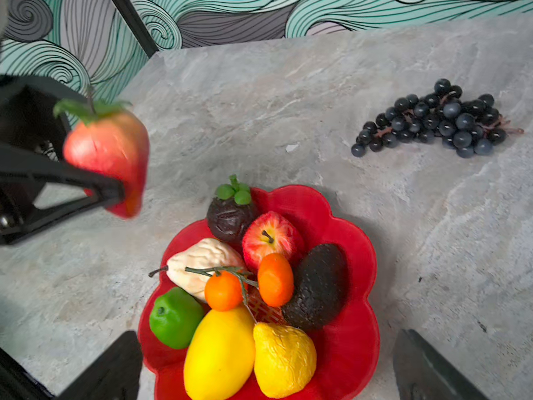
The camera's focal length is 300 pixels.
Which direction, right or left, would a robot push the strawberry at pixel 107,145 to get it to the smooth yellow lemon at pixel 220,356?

right

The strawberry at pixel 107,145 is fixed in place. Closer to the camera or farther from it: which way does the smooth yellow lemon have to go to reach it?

closer

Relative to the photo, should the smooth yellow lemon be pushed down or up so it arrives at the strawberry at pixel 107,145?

up

